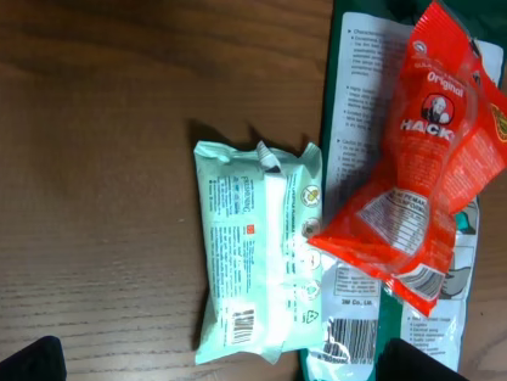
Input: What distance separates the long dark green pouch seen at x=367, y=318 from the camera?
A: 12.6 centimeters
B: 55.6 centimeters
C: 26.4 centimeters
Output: C
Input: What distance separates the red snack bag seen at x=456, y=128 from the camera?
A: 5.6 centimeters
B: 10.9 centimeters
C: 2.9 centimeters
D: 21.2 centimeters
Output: D
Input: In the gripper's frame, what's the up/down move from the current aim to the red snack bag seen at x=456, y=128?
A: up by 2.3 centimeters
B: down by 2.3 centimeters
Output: A
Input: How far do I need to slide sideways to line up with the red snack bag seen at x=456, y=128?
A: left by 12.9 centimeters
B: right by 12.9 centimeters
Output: B
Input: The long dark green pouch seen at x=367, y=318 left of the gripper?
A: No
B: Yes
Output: A
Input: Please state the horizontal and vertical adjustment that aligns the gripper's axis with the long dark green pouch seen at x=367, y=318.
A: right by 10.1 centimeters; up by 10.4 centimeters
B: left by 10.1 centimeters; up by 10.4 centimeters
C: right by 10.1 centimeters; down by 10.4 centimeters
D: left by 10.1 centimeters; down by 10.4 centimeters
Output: C
